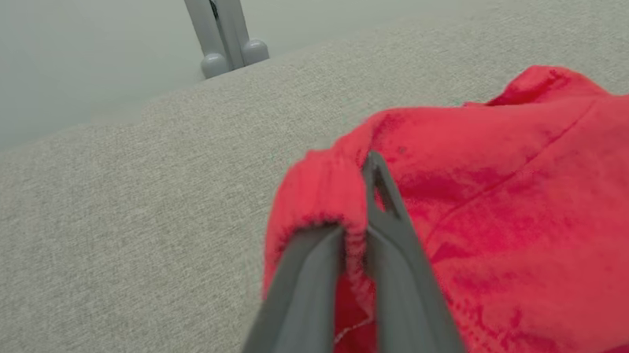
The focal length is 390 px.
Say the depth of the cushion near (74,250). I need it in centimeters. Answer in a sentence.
The range from the camera to the cushion near (74,250) is 20.0 centimeters.
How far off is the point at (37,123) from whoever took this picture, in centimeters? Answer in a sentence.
From where the picture was taken, the point at (37,123) is about 54.1 centimeters away.
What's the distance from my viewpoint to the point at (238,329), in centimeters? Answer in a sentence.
The camera sees the point at (238,329) at a depth of 16.3 centimeters.
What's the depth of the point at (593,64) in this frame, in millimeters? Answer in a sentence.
In camera coordinates, the point at (593,64) has a depth of 261 millimeters.
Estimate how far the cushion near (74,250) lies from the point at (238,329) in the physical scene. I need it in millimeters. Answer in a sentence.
The straight-line distance between the point at (238,329) and the cushion near (74,250) is 99 millimeters.
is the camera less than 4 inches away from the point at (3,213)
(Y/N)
N
